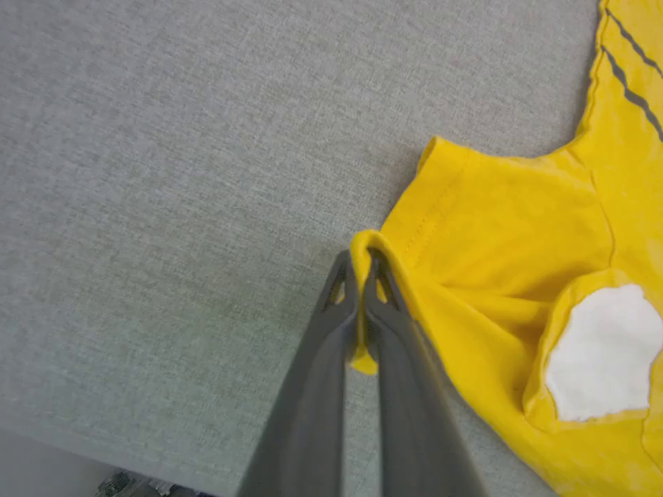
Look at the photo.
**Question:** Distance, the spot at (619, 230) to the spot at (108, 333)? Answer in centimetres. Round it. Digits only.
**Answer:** 21

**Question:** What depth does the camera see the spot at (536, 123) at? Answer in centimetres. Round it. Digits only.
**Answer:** 15

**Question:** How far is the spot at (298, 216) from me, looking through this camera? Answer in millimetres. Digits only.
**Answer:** 124

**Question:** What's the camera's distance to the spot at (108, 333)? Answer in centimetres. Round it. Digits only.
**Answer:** 11

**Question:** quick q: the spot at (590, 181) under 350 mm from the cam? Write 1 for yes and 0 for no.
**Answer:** 1

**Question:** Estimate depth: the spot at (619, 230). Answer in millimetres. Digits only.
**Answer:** 148

